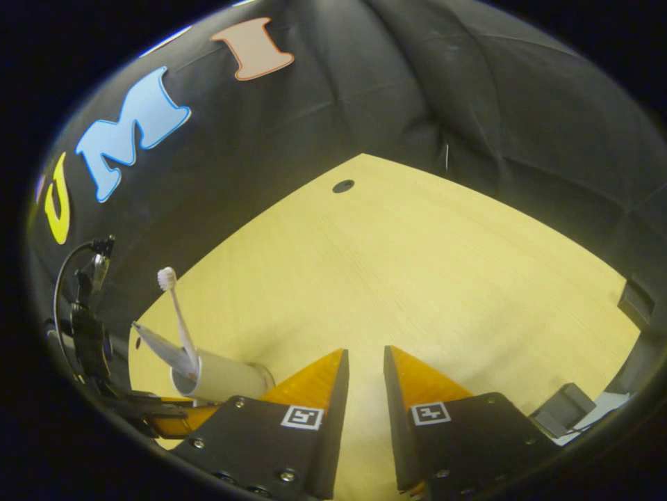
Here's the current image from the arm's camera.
* **depth reading for the bare light-wood desk at pixel (417,277) (mm):** 257
* **distance camera to pixel (303,433) (mm):** 54
* **camera range to pixel (464,181) (mm):** 577
* **pixel (281,406) depth (from camera) (mm):** 71
* **range offset pixel (285,206) behind pixel (203,305) (mm):** 166
* **measured depth of pixel (291,351) (mm):** 252
* **pixel (524,377) observed depth (mm):** 116
